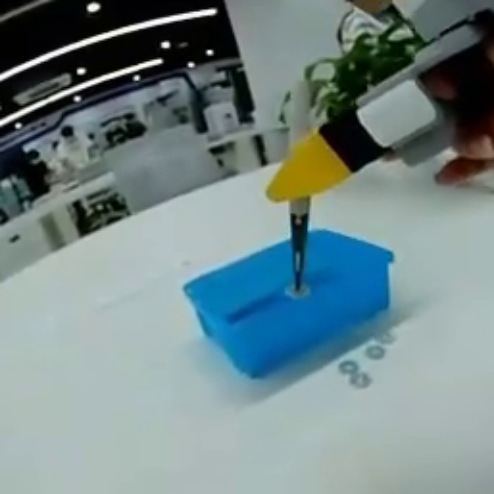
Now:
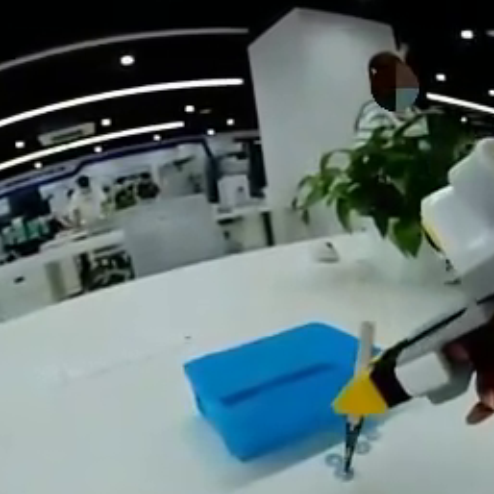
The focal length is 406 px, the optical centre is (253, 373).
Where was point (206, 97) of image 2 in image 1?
[181, 31]
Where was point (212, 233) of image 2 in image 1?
[204, 162]
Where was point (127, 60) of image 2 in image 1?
[94, 7]
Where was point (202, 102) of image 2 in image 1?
[178, 37]
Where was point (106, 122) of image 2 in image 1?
[82, 70]
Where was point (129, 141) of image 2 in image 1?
[109, 85]
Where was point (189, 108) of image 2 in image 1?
[165, 44]
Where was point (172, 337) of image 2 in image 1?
[174, 263]
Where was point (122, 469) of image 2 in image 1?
[132, 402]
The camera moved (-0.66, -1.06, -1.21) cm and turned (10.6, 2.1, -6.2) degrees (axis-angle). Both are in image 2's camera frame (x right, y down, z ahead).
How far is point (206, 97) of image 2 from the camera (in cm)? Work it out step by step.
Match in image 1: (181, 31)
Lens distortion: too large to triangulate
Estimated depth ≈ 413.9 cm
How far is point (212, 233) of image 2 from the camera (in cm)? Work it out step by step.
Match in image 1: (204, 162)
Lens distortion: too large to triangulate
Estimated depth ≈ 178.1 cm
